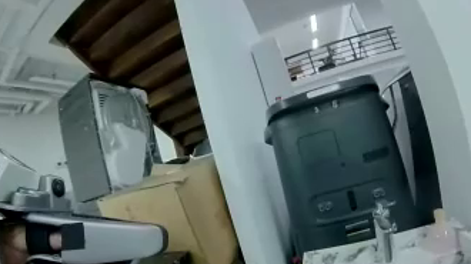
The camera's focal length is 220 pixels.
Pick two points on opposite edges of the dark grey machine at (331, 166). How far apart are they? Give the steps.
Real size ≈ 52.7 cm
Edge pixels: (281, 180), (397, 149)
Apparent size = √((397 − 281)² + (180 − 149)²) = 120 px
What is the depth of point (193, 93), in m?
2.431
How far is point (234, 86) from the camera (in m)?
1.144
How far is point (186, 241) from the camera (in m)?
0.761
